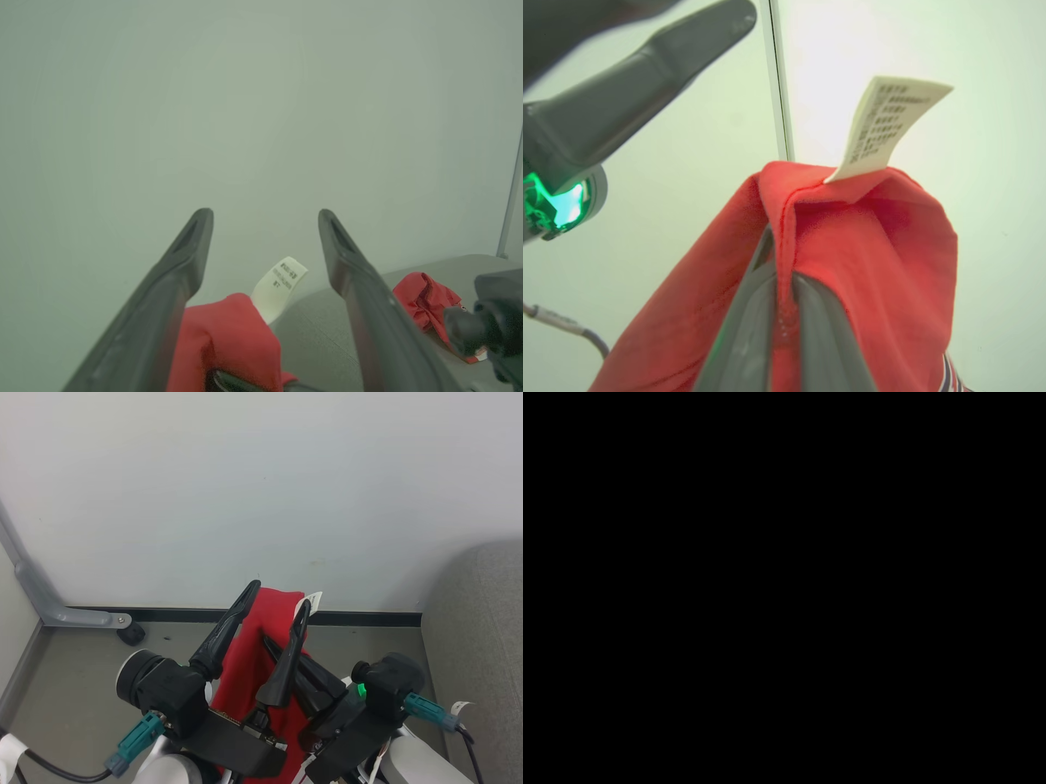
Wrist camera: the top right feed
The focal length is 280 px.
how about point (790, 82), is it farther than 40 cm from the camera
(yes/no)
yes
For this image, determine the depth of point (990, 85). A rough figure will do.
44 cm or so.
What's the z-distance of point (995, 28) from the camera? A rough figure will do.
About 42 cm from the camera.
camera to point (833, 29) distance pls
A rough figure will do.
Its depth is about 65 cm.
